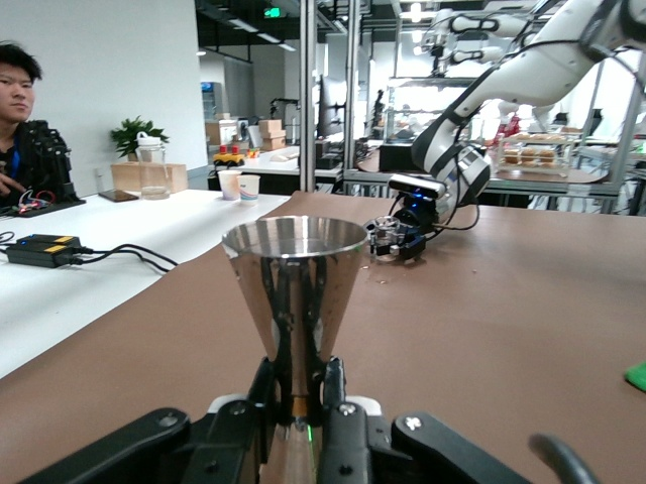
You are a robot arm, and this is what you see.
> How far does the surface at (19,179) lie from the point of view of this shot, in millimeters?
~1165mm
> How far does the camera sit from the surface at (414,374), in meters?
~0.425m
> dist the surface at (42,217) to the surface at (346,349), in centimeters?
~98.8cm
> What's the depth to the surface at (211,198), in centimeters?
~130.8cm
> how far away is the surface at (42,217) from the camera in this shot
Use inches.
~40.8in
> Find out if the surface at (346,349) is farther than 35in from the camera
no
